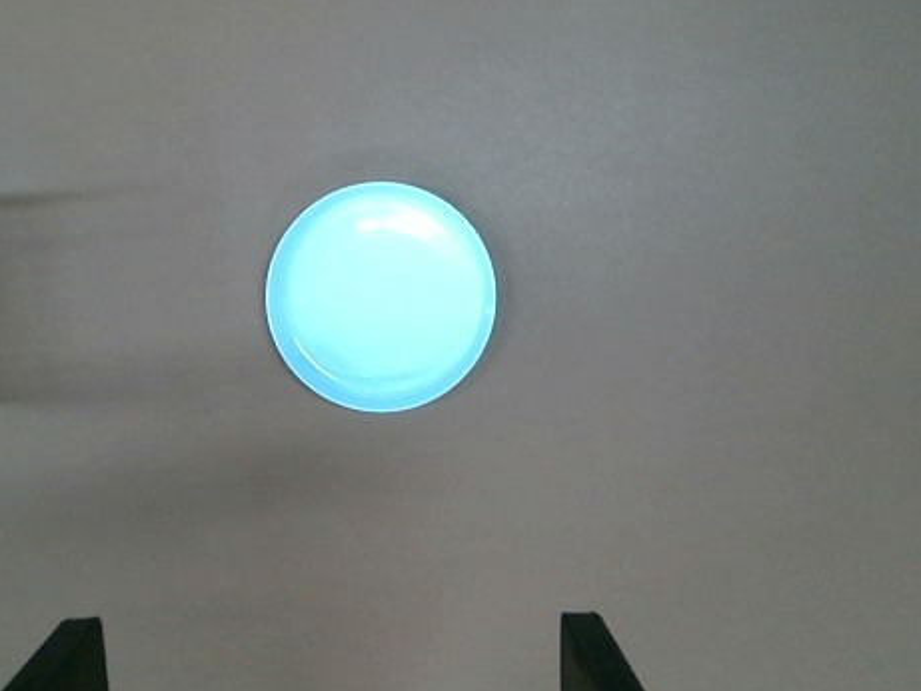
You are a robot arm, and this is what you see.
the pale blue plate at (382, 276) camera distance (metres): 0.630
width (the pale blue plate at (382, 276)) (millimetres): 183
